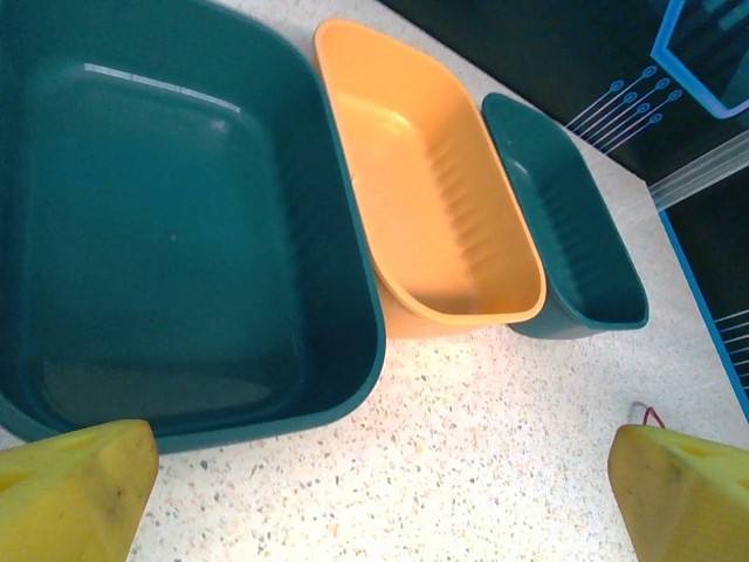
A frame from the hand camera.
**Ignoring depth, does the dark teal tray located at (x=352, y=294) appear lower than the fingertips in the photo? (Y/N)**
N

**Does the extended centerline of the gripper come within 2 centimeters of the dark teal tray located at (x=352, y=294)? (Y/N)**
N

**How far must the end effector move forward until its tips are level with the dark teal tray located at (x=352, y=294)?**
around 14.4 centimeters

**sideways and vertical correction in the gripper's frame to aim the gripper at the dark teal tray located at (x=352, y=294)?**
1.5 centimeters to the left; 4.3 centimeters down

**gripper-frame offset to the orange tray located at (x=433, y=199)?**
4.6 centimeters to the right; 4.8 centimeters down; 33.0 centimeters forward

